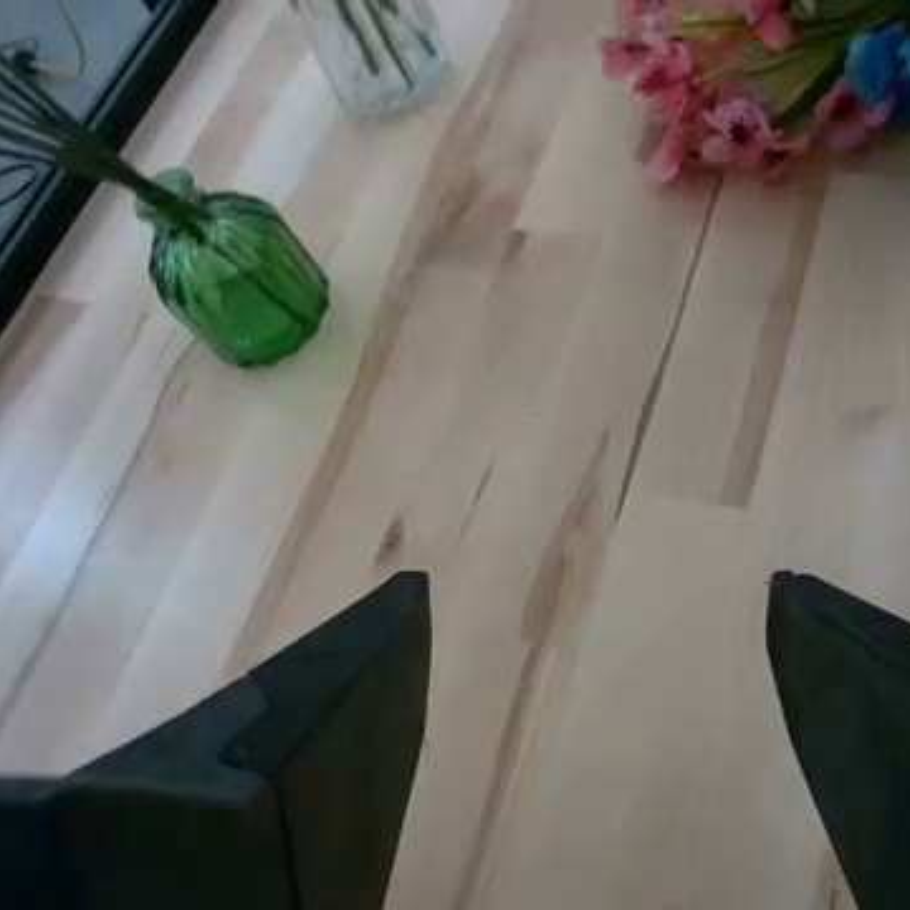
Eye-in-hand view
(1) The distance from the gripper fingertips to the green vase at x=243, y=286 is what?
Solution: 28.5 cm
